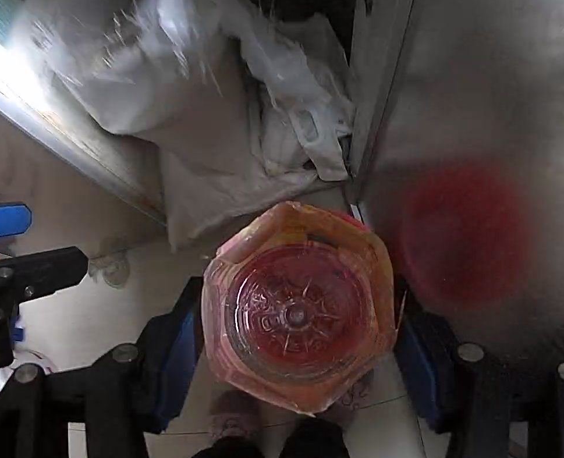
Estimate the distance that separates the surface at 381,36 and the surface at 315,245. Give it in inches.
Roughly 10 inches in a straight line.

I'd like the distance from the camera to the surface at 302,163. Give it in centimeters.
Around 59 centimeters.

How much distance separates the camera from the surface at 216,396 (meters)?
Roughly 0.65 meters from the viewpoint.

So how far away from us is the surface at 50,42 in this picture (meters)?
I'd estimate 0.24 meters.

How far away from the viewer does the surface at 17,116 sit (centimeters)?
It's about 25 centimeters away.

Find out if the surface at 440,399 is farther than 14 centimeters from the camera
Nope.

